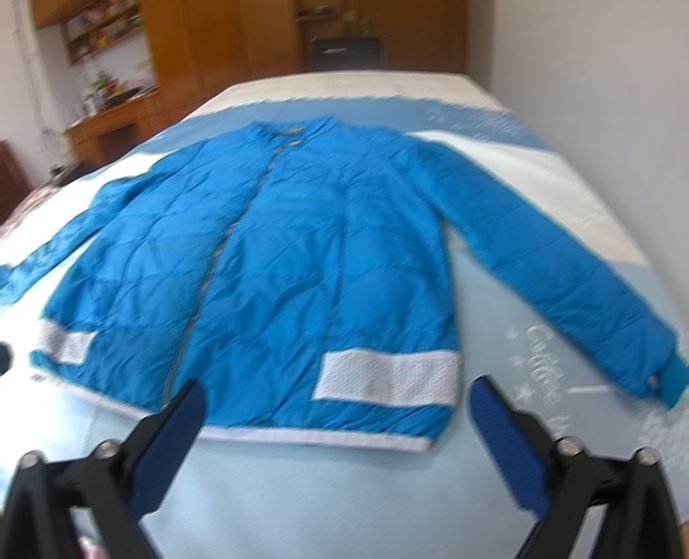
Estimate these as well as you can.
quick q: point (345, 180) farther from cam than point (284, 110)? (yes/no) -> No.
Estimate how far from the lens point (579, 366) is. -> 204 mm.
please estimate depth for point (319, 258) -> 279 mm.
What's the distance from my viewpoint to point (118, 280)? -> 291 mm.
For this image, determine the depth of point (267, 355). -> 218 mm.
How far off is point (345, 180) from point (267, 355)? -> 250 mm.
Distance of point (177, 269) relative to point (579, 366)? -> 367 mm.
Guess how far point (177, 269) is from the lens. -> 286 mm.
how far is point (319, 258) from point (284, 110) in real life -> 600 mm.
